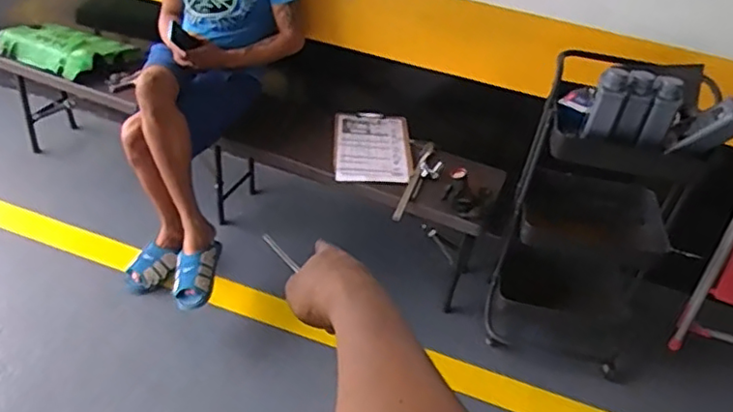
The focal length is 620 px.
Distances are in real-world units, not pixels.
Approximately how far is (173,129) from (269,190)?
0.590 m

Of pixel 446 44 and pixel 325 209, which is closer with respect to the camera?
pixel 446 44

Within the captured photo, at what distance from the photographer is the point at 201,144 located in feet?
5.732

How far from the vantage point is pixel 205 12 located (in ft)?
5.640

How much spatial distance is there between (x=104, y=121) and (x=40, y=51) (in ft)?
1.548

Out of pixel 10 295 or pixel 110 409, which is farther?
pixel 10 295

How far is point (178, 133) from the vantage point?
1.575 m

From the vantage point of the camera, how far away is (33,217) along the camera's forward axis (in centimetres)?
191.6

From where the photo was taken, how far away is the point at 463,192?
1661 millimetres

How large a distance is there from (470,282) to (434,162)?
16.95 inches

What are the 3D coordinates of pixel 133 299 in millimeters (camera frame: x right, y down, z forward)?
(-659, 265, 1750)

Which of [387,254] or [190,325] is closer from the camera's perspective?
[190,325]

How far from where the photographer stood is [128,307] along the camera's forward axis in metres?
1.734

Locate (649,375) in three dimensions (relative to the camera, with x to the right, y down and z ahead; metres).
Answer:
(0.874, 0.525, 1.909)

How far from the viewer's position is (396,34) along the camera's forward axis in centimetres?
181.3

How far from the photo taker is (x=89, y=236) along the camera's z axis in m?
1.862

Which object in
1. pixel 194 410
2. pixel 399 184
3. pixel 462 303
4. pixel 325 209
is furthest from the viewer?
pixel 325 209

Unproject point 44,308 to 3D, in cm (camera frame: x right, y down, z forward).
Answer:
(-89.4, 28.4, 171.6)

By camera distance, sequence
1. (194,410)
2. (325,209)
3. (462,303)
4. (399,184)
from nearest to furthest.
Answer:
1. (194,410)
2. (399,184)
3. (462,303)
4. (325,209)

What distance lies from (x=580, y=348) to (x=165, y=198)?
123.1cm

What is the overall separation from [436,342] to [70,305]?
41.98 inches

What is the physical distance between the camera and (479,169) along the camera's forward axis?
1.665 metres

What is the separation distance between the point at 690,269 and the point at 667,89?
74.6 cm
